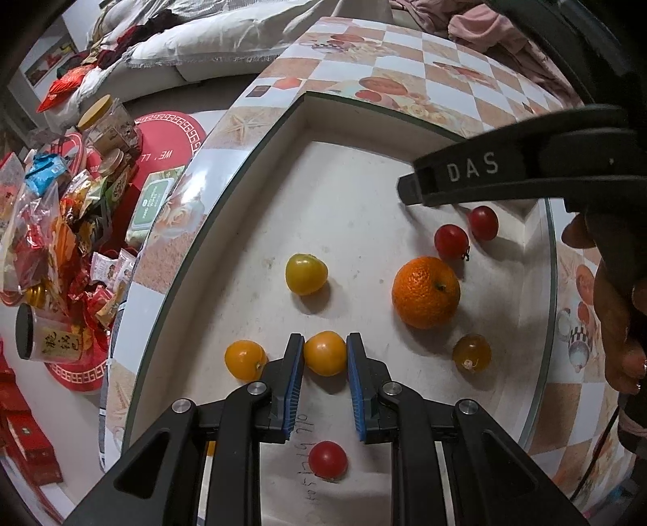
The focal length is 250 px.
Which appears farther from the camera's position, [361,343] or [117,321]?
[117,321]

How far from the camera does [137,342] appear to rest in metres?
0.135

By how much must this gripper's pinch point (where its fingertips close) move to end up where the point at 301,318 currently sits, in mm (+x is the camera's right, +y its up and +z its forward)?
(-13, 12, 5)

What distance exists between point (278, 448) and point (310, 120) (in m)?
0.233

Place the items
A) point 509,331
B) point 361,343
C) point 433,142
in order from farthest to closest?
point 433,142
point 509,331
point 361,343

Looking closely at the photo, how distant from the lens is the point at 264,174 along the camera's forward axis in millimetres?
159

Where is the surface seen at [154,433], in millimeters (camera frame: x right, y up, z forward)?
(-47, -43, 46)

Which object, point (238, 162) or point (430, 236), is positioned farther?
point (238, 162)

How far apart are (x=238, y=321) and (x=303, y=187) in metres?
0.098

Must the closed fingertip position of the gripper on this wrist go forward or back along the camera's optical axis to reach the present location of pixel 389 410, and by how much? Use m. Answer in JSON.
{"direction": "back", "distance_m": 0.062}

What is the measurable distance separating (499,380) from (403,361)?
0.073 m

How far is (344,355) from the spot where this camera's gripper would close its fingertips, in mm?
22

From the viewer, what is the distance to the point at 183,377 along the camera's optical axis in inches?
4.92

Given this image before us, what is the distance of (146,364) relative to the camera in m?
0.099

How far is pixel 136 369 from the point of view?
12.9 centimetres

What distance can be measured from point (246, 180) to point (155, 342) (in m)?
0.108

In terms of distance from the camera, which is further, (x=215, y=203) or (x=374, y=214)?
(x=374, y=214)

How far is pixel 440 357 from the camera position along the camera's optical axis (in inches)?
5.04

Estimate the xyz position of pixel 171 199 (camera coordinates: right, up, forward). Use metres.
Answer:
(-0.126, 0.062, 0.167)

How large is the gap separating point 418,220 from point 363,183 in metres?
0.046

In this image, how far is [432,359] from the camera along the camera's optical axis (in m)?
0.128

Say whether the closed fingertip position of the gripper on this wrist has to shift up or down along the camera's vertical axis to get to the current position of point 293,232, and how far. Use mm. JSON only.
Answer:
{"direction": "up", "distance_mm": 62}

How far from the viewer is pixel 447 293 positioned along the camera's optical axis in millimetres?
108

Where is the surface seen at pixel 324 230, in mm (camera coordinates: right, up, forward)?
(-1, 28, 152)

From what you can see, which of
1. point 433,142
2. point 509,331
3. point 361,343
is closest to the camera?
point 361,343

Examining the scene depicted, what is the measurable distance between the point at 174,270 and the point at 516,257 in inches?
9.83

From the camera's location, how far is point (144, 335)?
136 mm
